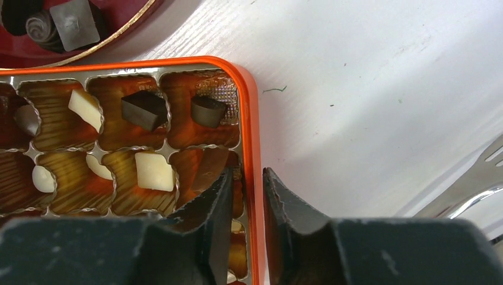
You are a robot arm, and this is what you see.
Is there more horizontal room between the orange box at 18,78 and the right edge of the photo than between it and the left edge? yes
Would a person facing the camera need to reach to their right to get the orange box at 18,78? yes
